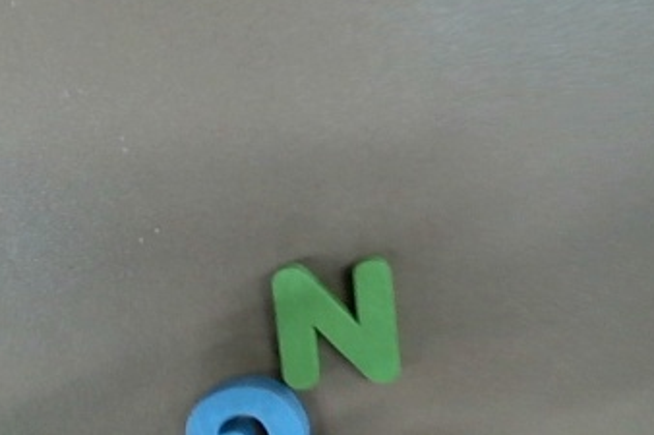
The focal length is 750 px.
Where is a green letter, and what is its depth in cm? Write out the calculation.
Pixel: (306, 306)
Opposite edges: (278, 329), (396, 318)
Size in the image = √((396 - 278)² + (329 - 318)²) = 119 px
True size ≈ 2.9 cm
Depth = focal length · true size / size in the image = 750 · 2.9 / 119 = 18.3 cm
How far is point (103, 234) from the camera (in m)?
0.20
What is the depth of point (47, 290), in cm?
20.2
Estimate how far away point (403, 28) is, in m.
0.18
